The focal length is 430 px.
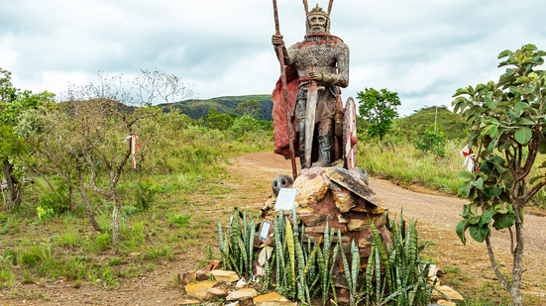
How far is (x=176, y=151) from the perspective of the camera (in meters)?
13.1

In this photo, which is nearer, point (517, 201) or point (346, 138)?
point (517, 201)

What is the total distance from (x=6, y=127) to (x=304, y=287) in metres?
5.20

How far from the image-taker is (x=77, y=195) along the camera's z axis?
8.27m

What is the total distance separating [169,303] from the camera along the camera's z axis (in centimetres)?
382

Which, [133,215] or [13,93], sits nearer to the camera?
[133,215]

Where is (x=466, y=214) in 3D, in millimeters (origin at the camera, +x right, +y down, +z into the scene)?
(1234, 392, 2646)

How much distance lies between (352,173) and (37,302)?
116 inches

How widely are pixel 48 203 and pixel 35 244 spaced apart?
6.77ft

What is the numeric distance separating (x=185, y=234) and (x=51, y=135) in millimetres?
2373

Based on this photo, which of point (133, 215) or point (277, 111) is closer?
point (277, 111)

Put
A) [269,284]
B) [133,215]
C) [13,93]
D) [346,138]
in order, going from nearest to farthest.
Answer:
[269,284] → [346,138] → [133,215] → [13,93]

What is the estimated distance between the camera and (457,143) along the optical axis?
43.9 feet

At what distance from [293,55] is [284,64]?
0.49ft

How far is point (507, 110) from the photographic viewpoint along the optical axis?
253 centimetres

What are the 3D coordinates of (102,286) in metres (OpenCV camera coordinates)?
(-1.61, 1.28, 4.26)

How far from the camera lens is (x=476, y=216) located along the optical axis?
2630mm

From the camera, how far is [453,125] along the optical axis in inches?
1366

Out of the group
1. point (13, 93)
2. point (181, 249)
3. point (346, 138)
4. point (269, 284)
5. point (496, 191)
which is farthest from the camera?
point (13, 93)

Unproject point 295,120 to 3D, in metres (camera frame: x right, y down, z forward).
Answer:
(0.27, -0.38, 4.99)

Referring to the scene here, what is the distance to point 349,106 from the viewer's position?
15.1 ft

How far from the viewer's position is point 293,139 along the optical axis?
5036 mm

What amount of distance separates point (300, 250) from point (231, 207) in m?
4.28
